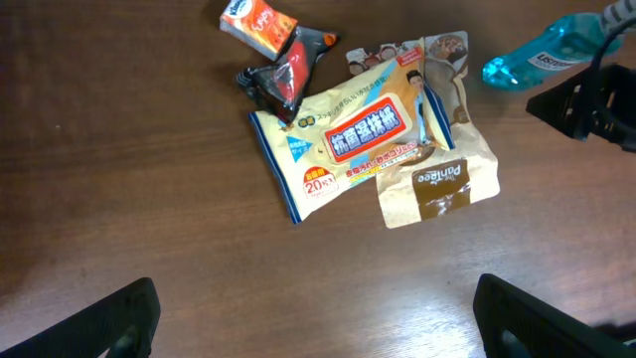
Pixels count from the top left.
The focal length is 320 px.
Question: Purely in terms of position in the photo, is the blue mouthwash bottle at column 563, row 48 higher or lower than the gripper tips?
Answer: higher

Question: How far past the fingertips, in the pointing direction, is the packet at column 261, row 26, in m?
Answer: 0.326 m

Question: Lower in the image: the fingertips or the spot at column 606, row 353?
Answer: the spot at column 606, row 353

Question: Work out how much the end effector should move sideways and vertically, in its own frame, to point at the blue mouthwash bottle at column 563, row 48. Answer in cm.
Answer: right 26.3 cm, then up 4.8 cm

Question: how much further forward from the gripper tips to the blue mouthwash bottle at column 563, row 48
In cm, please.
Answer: 30.0 cm

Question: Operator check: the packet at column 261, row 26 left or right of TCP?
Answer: left

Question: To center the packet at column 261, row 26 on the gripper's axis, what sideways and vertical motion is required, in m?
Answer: left 0.063 m, then up 0.068 m

